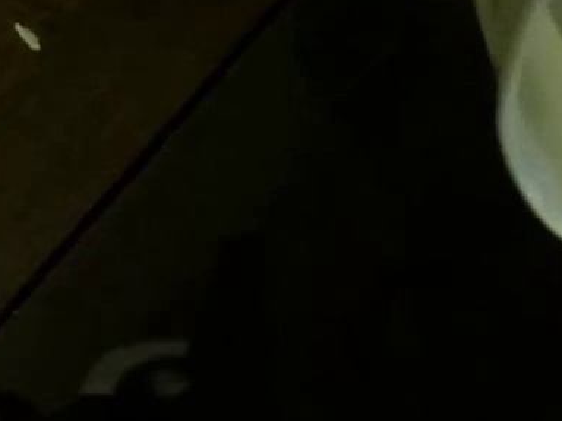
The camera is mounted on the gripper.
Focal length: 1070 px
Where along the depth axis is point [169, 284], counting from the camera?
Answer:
Point [169, 284] lies at roughly 34.4 centimetres from the camera.
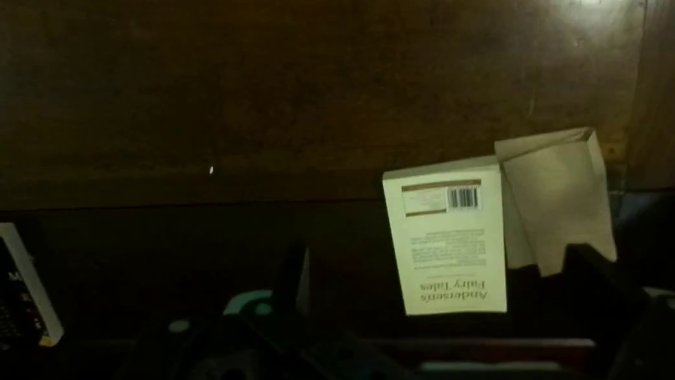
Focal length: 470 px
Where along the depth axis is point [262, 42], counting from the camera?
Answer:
Point [262, 42] lies at roughly 50.2 centimetres from the camera.
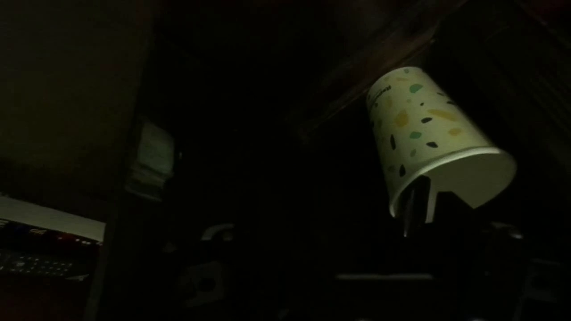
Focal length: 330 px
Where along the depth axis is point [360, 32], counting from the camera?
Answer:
Point [360, 32] lies at roughly 26.3 centimetres from the camera.
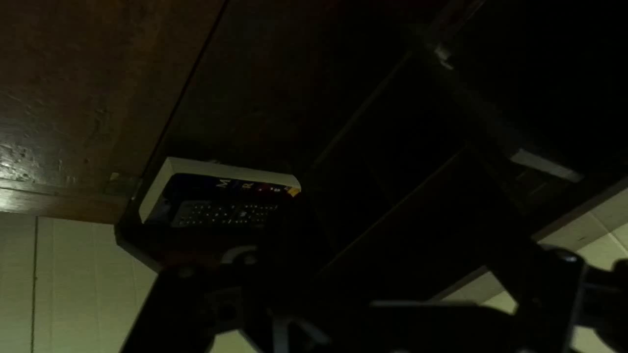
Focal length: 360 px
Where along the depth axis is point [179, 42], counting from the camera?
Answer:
Point [179, 42] lies at roughly 32.5 centimetres from the camera.
